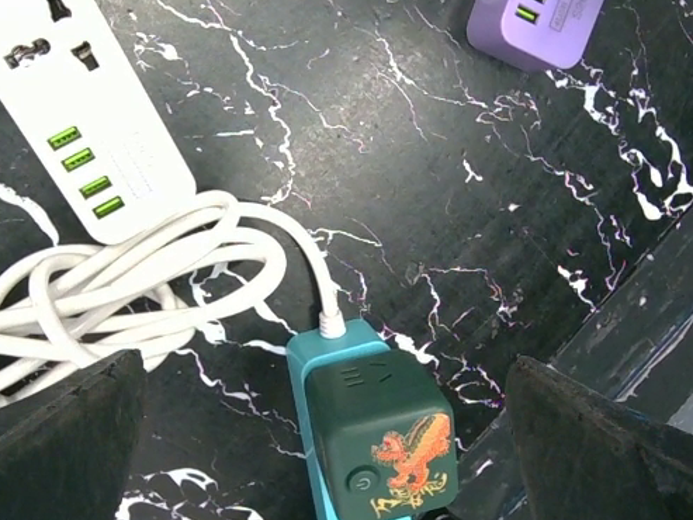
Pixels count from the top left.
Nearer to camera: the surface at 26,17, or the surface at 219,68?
surface at 26,17

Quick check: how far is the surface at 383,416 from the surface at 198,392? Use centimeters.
11.3

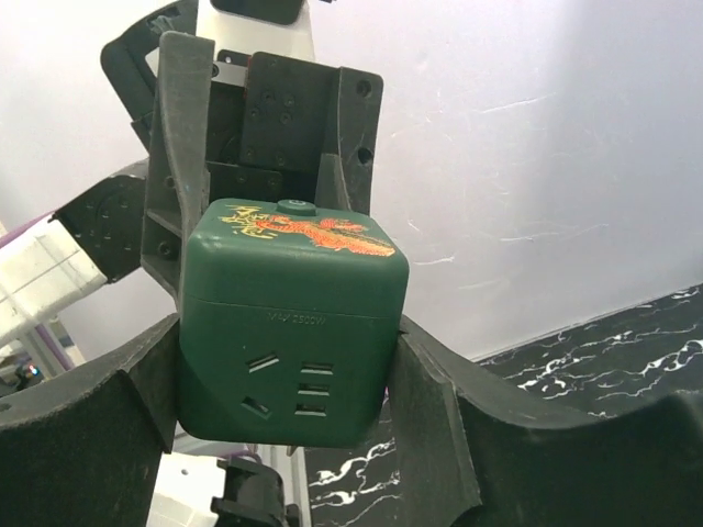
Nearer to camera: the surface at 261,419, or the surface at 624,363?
surface at 261,419

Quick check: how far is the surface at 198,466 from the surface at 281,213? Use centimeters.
34.5

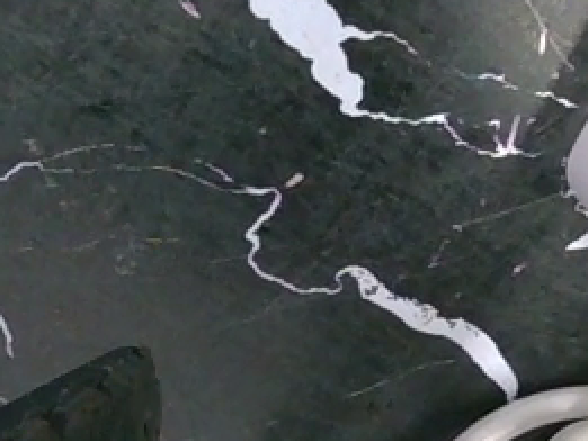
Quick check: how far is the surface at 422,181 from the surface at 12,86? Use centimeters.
7.6

